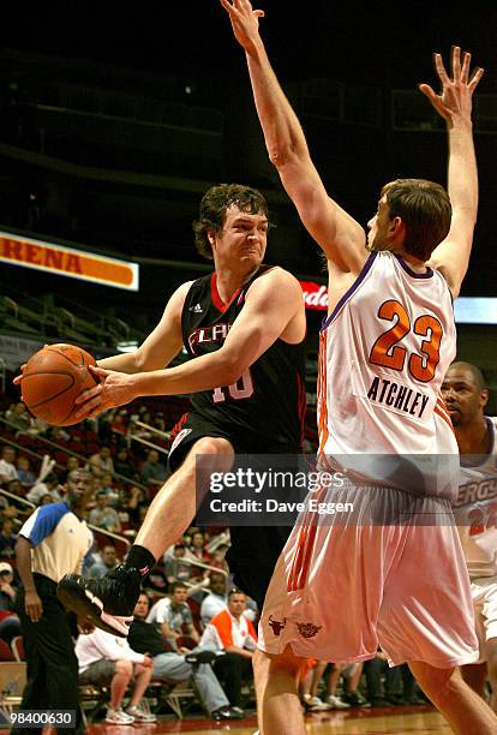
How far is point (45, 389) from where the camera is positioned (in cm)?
374

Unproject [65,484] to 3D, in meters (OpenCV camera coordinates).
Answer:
(-2.59, 1.66, 14.42)

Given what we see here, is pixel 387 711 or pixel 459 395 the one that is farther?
pixel 387 711

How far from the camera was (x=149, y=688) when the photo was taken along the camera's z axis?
10766mm

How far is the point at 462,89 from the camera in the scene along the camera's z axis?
4.26 metres

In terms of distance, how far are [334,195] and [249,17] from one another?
69.4ft

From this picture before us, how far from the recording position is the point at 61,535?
7387 millimetres

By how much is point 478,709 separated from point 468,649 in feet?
0.60

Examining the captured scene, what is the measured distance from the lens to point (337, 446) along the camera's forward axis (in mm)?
3322

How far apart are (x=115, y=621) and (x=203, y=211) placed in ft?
5.86

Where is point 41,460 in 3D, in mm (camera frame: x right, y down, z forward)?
(-3106, 1395, 15297)

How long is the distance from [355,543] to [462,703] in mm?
636

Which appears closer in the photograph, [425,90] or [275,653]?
[275,653]

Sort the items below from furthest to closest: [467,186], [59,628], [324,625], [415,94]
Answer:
[415,94]
[59,628]
[467,186]
[324,625]

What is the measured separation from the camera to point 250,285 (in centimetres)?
423

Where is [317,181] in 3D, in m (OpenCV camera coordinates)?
(0.23, -0.61, 3.33)

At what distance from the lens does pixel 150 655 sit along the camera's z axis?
9.98 m

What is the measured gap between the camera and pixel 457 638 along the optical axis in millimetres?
3252

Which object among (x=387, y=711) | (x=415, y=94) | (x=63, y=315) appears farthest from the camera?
(x=415, y=94)

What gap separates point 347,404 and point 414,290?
44 centimetres

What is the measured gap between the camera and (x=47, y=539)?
736cm

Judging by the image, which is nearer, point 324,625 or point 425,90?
point 324,625

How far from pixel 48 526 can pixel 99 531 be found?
5618 mm
